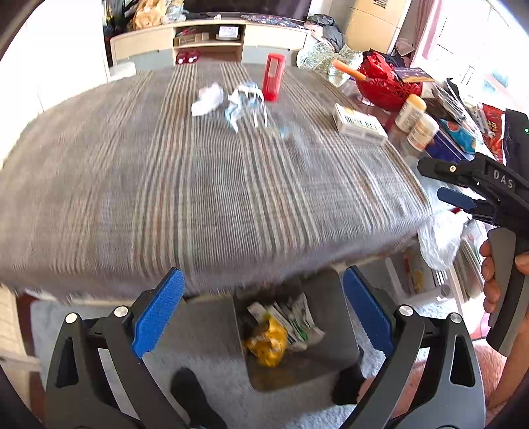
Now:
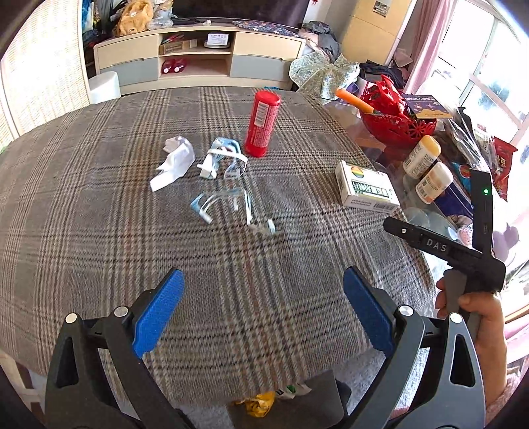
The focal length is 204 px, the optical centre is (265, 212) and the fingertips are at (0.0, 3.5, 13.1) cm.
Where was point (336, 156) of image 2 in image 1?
[332, 105]
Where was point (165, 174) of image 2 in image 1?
[203, 103]
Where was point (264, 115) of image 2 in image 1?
[275, 68]
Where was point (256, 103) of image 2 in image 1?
[268, 60]
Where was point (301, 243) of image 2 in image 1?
[306, 146]
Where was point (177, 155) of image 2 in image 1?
[212, 91]
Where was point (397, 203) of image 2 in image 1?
[385, 135]
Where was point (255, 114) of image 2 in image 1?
[268, 68]
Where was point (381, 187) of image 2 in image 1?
[370, 123]
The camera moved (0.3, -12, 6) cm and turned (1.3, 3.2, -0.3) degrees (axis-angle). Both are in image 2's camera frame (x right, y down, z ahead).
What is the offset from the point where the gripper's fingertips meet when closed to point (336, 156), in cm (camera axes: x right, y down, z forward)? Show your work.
In image 1: (332, 105)
Lens distortion: too large to triangulate
Depth by eye ≈ 32.4 cm
Right of the camera ≈ 12.1 cm
Down from the camera ≈ -9.6 cm
Offset = (right, down, depth) − fingertips = (12.1, -9.6, 32.4) − (0.0, 3.5, 13.1) = (12.1, -13.1, 19.3) cm
If I closed now, would that point be between the fingertips? no
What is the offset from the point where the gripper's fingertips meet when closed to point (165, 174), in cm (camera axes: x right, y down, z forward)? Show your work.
In image 1: (203, 103)
Lens distortion: too large to triangulate
Depth by eye ≈ 20.7 cm
Right of the camera ≈ -11.2 cm
Down from the camera ≈ -4.3 cm
Offset = (right, down, depth) − fingertips = (-11.2, -4.3, 20.7) − (0.0, 3.5, 13.1) = (-11.2, -7.8, 7.6) cm
If I closed now, would that point be between the fingertips? no
